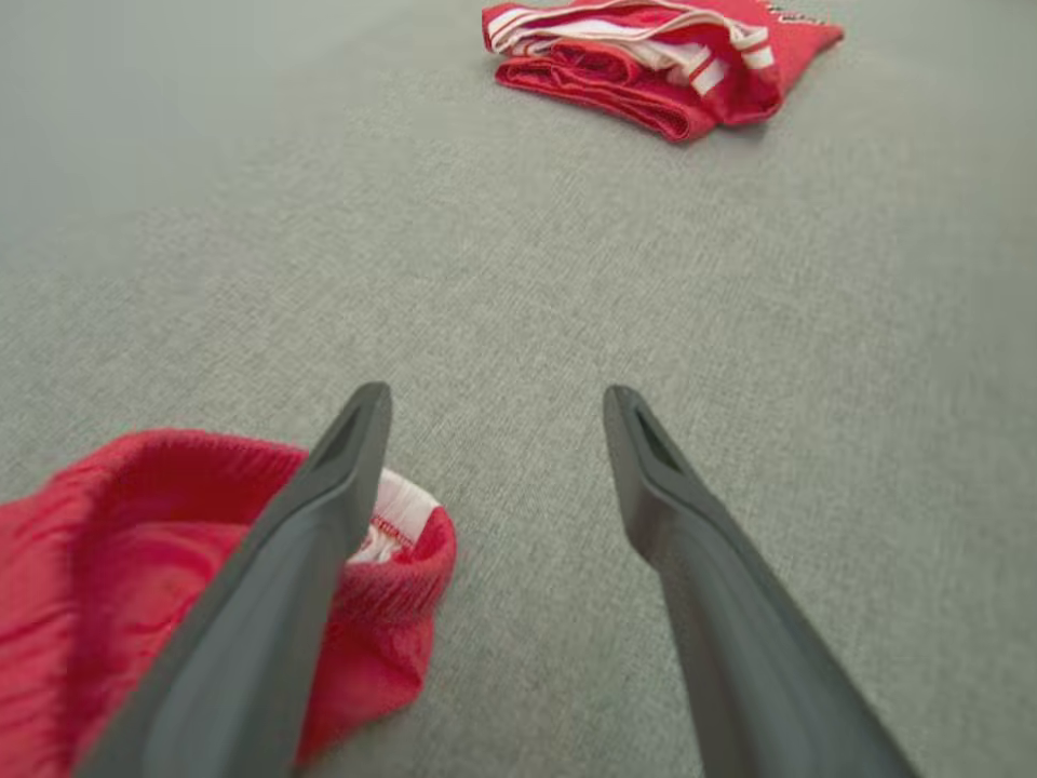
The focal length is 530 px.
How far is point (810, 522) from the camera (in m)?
0.15
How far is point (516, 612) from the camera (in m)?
0.14
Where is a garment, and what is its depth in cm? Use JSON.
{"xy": [724, 52], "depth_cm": 25.8}
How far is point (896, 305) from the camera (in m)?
0.20
